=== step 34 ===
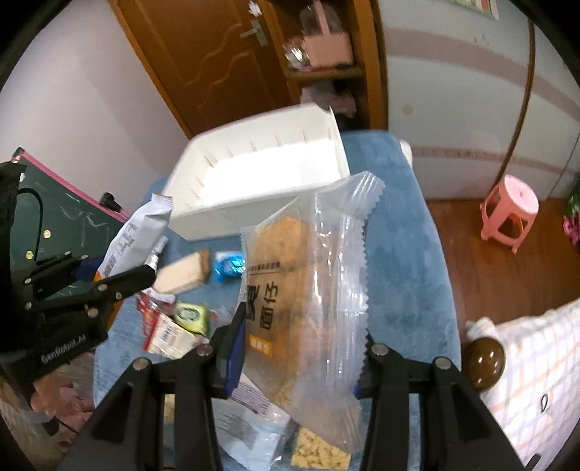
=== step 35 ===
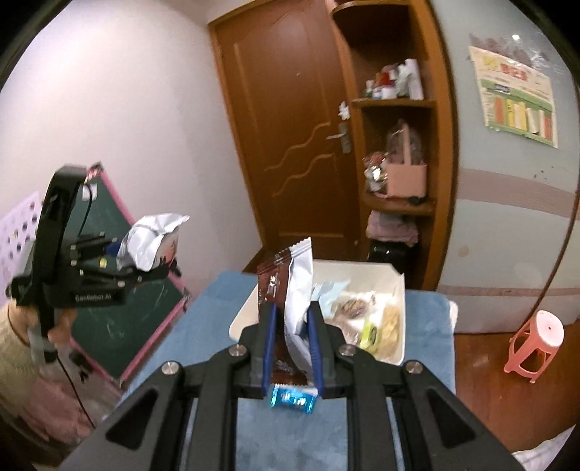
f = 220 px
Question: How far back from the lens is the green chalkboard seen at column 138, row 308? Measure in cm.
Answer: 65.6

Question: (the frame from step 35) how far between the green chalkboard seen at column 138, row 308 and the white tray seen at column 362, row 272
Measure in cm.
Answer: 76.3

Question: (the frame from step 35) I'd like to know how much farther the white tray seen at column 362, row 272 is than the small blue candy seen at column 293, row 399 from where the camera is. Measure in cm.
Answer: 17.2

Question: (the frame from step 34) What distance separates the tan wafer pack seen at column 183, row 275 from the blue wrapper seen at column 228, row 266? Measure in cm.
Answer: 9.5

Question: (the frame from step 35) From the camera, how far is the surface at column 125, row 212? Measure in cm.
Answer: 67.5

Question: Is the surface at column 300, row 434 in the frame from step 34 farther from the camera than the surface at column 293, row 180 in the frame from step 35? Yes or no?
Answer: No.

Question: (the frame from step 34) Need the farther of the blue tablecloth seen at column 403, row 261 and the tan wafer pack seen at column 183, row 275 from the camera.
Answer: tan wafer pack

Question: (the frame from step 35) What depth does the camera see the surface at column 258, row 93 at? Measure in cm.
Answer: 121.0

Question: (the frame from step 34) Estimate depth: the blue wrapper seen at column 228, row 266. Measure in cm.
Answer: 30.7

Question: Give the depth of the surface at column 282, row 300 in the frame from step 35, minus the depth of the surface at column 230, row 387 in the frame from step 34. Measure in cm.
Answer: 4.7

